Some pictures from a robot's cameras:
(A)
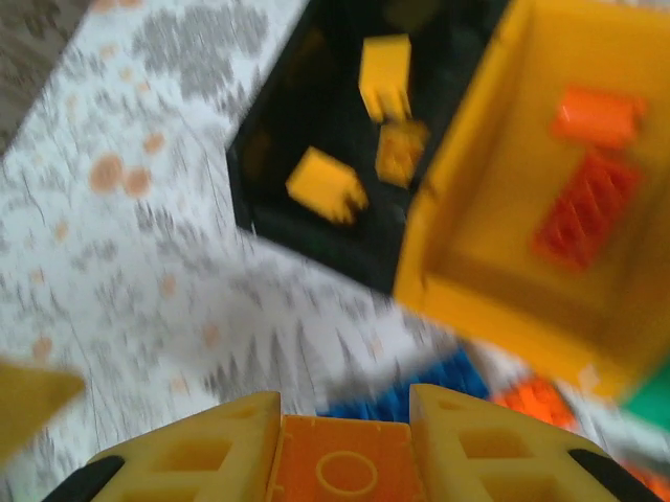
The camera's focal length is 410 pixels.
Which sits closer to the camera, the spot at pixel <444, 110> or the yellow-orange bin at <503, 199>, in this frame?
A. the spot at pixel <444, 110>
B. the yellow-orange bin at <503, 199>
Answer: A
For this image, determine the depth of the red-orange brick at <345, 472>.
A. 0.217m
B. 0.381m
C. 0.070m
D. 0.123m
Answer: C
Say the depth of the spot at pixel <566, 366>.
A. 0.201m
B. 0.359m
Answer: A
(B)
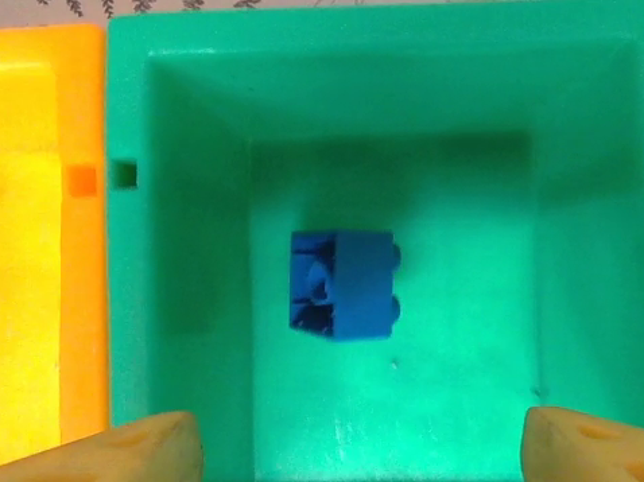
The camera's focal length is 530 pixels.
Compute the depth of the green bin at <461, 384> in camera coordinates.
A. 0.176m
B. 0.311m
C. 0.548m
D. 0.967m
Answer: A
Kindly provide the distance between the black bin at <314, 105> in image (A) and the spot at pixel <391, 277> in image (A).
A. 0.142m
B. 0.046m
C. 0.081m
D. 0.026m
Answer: A
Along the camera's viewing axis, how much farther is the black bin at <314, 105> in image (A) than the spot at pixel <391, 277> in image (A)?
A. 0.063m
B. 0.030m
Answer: A
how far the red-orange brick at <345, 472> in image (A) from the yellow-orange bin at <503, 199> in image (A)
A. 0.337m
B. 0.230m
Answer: B
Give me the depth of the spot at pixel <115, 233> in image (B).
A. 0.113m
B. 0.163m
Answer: A
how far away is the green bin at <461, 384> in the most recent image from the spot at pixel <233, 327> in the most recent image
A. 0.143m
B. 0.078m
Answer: B
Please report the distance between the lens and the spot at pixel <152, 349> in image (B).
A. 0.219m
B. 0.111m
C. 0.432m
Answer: B
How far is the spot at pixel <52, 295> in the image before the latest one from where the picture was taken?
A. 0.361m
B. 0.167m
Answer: A
